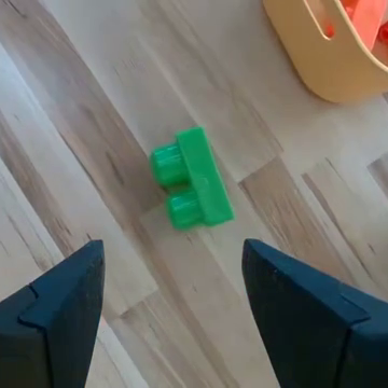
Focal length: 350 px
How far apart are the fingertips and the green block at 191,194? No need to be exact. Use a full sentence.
The distance separating the green block at 191,194 from the fingertips is 124 mm.

